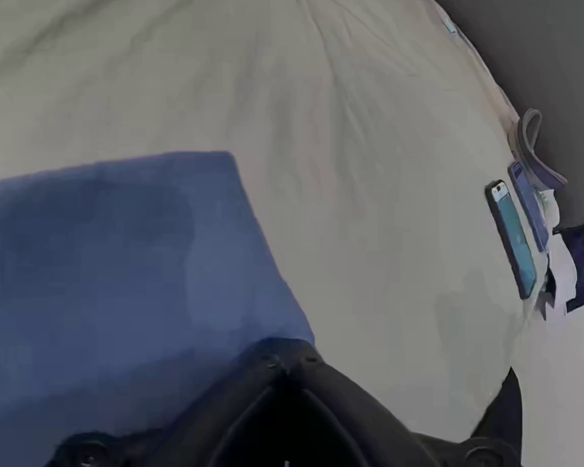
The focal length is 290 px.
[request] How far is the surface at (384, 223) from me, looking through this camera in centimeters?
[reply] Its depth is about 19.4 cm.
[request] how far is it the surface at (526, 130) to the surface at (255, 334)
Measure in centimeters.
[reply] Around 64.3 cm, point to point.
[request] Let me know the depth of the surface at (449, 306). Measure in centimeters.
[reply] Roughly 21.3 cm.
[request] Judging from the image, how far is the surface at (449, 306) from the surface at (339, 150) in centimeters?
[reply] Somewhere around 15.6 cm.
